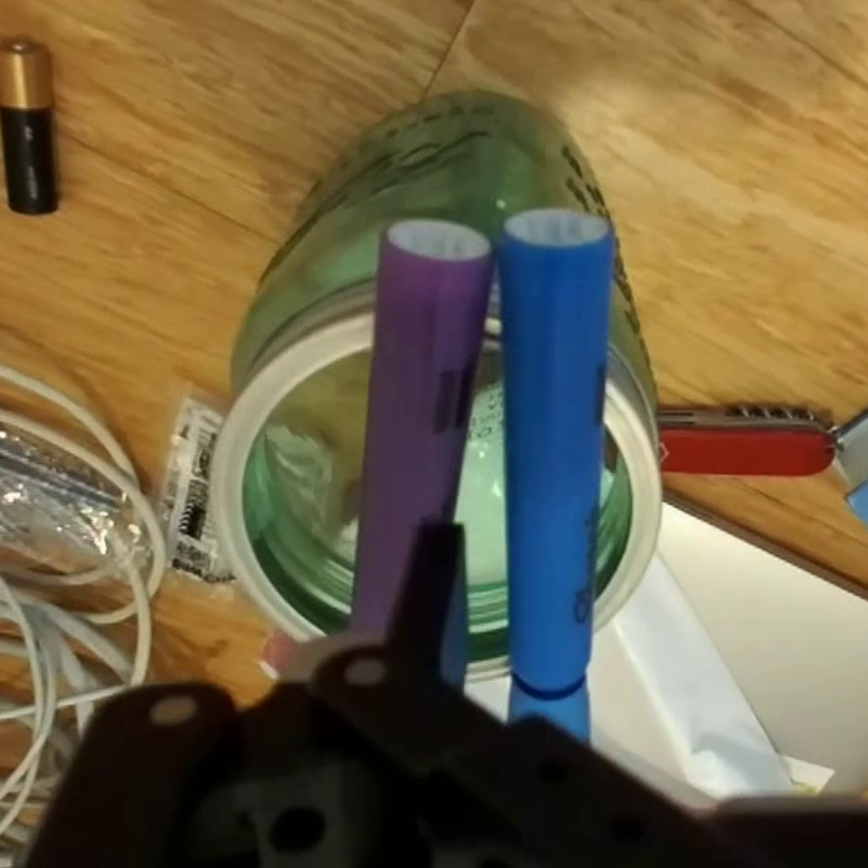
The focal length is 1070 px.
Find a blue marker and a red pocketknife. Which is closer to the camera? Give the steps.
Blue marker: at (555, 451), depth: about 17.6 cm
Red pocketknife: at (747, 441), depth: about 37.5 cm
Depths: 17.6 < 37.5
Answer: blue marker
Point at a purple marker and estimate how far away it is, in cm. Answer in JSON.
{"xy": [422, 409], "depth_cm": 17.3}
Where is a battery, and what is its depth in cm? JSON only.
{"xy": [25, 131], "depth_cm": 31.5}
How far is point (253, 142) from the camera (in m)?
0.33
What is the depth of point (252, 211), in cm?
34.1
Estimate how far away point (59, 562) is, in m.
0.39
